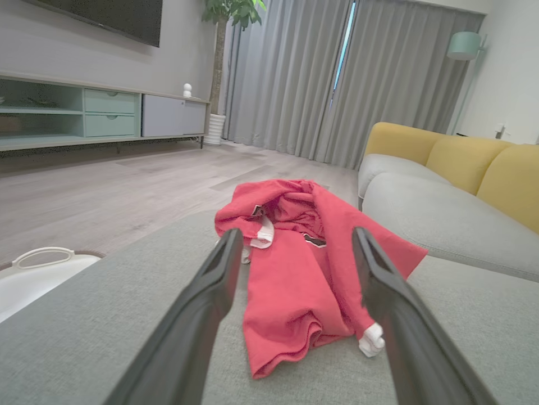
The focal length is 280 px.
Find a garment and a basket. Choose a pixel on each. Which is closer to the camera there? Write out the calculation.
Garment: pixel (301, 265), depth ≈ 26.4 cm
Basket: pixel (32, 275), depth ≈ 60.7 cm
Compare the depths: 26.4 < 60.7
Closer: garment
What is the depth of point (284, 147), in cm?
378.6
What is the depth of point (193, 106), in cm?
254.1
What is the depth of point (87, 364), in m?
0.18
